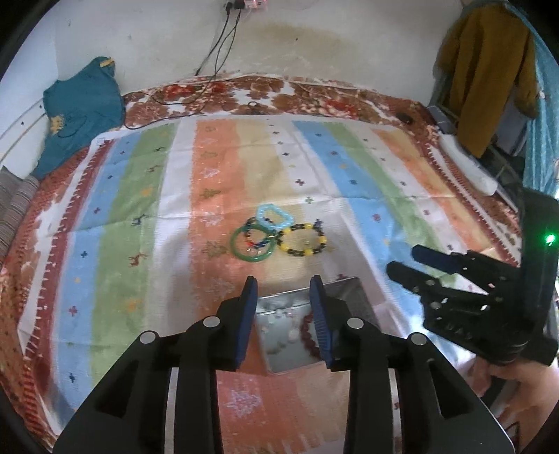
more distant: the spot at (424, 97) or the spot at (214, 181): The spot at (424, 97)
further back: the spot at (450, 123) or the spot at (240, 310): The spot at (450, 123)
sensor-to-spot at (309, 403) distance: 20.4 centimetres
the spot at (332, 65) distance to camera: 79.1 centimetres
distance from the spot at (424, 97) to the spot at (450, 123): 24.7 centimetres
